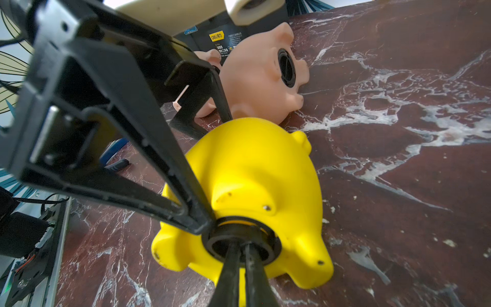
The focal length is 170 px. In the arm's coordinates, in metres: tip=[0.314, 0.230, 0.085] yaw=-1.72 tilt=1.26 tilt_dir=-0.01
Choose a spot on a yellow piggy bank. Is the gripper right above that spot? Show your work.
Yellow piggy bank: pixel (252, 173)
Spot straight below the gripper: (242, 249)
Error right in the picture: about 0.020 m
Error up in the picture: about 0.017 m
Picture right, in the arm's axes = (cos(yaw), sin(yaw)) = (cos(-1.72), sin(-1.72)) = (-0.149, -0.989)
Picture up, in the arm's axes = (-sin(yaw), cos(yaw)) = (0.989, -0.149)
Move = error right * picture right + error up * picture up = 0.020 * (-0.149, -0.989) + 0.017 * (0.989, -0.149) = (0.014, -0.022) m
Goal = tip + move = (0.314, 0.230) + (0.014, -0.022) = (0.328, 0.208) m
Length of the move = sqrt(0.014^2 + (-0.022)^2) = 0.026 m
Lined up (within 0.02 m)? 0.026 >= 0.02, so no
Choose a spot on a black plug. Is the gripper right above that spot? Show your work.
Black plug: pixel (268, 237)
Spot straight below the gripper: (242, 249)
Error right in the picture: about 0.016 m
Error up in the picture: about 0.001 m
Picture right, in the arm's axes = (cos(yaw), sin(yaw)) = (cos(-1.72), sin(-1.72)) = (-0.149, -0.989)
Picture up, in the arm's axes = (-sin(yaw), cos(yaw)) = (0.989, -0.149)
Move = error right * picture right + error up * picture up = 0.016 * (-0.149, -0.989) + 0.001 * (0.989, -0.149) = (-0.001, -0.016) m
Goal = tip + move = (0.314, 0.230) + (-0.001, -0.016) = (0.313, 0.214) m
Length of the move = sqrt((-0.001)^2 + (-0.016)^2) = 0.016 m
Lined up (within 0.02 m)? 0.016 < 0.02, so yes
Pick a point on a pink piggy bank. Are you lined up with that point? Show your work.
Pink piggy bank: pixel (255, 79)
Spot straight below the gripper: (242, 249)
Error right in the picture: about 0.019 m
Error up in the picture: about 0.149 m
Picture right, in the arm's axes = (cos(yaw), sin(yaw)) = (cos(-1.72), sin(-1.72)) = (-0.149, -0.989)
Picture up, in the arm's axes = (-sin(yaw), cos(yaw)) = (0.989, -0.149)
Move = error right * picture right + error up * picture up = 0.019 * (-0.149, -0.989) + 0.149 * (0.989, -0.149) = (0.145, -0.041) m
Goal = tip + move = (0.314, 0.230) + (0.145, -0.041) = (0.459, 0.189) m
Length of the move = sqrt(0.145^2 + (-0.041)^2) = 0.151 m
Lined up (within 0.02 m)? 0.151 >= 0.02, so no
